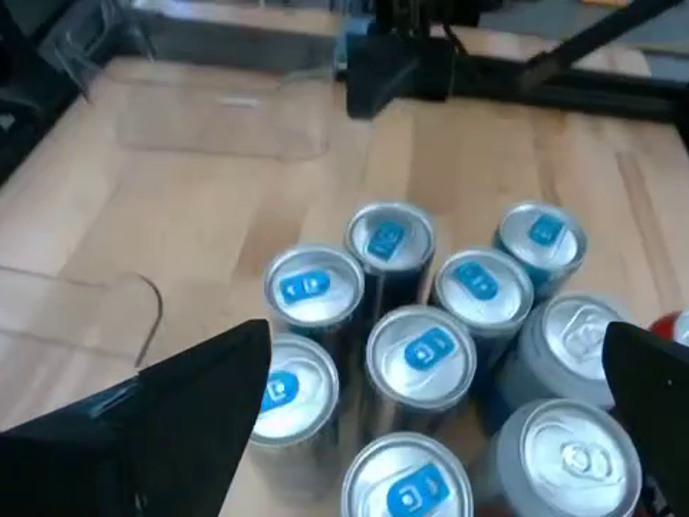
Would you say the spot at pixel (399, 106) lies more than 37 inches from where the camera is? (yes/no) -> no
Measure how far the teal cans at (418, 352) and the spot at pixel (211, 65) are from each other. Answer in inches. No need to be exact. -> 20
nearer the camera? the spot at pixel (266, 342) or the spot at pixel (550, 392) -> spot at pixel (266, 342)
